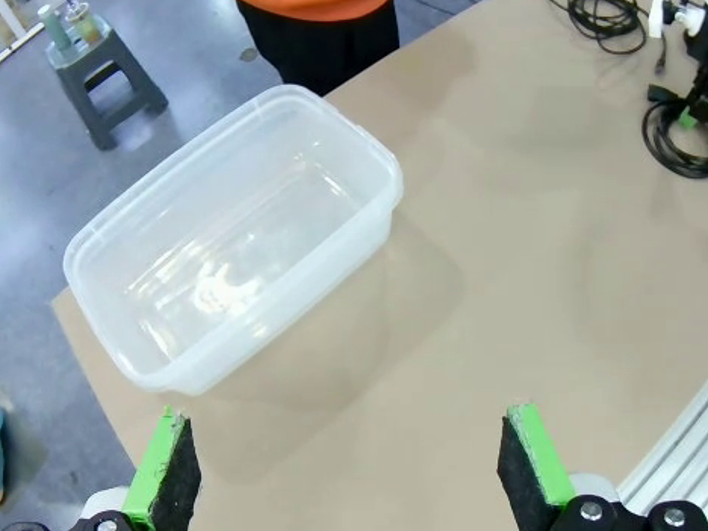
In the depth comparison of the grey stool at pixel 86,65 and the translucent white bin, the closer one is the translucent white bin.
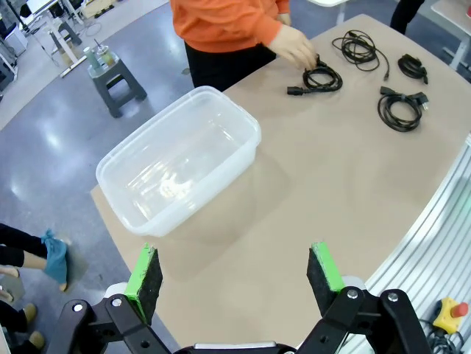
In the depth comparison of the grey stool at pixel 105,79 and the translucent white bin, the closer one is the translucent white bin.
